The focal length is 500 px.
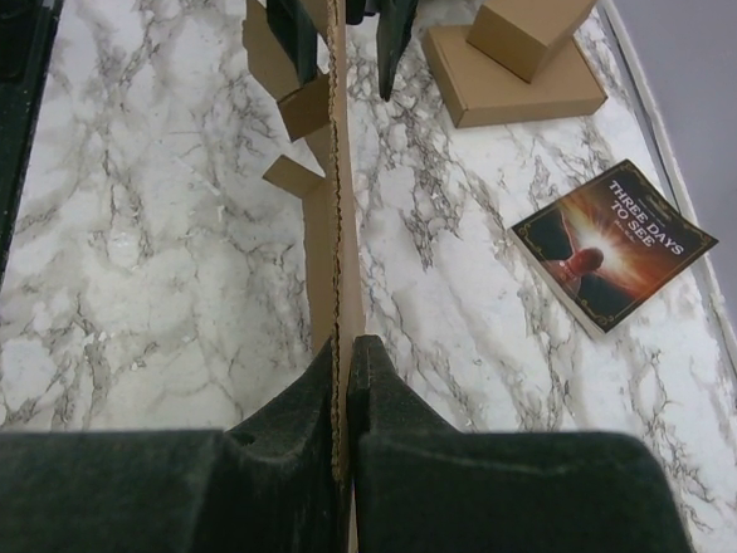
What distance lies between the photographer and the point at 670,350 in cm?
51.6

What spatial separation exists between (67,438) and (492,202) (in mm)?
547

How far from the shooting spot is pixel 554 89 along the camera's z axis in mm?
594

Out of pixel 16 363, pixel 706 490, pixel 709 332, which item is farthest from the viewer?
pixel 709 332

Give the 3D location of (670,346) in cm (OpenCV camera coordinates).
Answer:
(32.3, 7.4, 51.8)

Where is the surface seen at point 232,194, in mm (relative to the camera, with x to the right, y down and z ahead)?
(-135, -82, 493)

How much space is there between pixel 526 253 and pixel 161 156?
38.7 centimetres

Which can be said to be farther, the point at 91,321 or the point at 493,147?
the point at 493,147

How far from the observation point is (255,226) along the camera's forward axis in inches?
19.04

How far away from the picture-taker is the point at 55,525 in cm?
3.0

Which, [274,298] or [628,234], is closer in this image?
[274,298]

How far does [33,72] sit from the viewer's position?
0.508 meters

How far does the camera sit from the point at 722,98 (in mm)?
574

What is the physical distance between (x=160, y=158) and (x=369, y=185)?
21.1cm

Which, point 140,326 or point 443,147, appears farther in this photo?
point 443,147

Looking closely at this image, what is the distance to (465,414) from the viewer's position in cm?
44.7

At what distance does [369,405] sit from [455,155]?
51.3 centimetres

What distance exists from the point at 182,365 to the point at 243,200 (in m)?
0.171

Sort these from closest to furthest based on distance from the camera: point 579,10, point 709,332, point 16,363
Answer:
point 16,363 → point 709,332 → point 579,10

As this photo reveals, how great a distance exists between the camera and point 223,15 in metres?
0.586

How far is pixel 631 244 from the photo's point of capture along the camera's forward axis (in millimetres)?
547

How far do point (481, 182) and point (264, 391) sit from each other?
1.067ft

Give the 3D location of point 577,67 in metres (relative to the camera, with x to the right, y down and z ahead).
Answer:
(0.264, -0.264, 0.619)
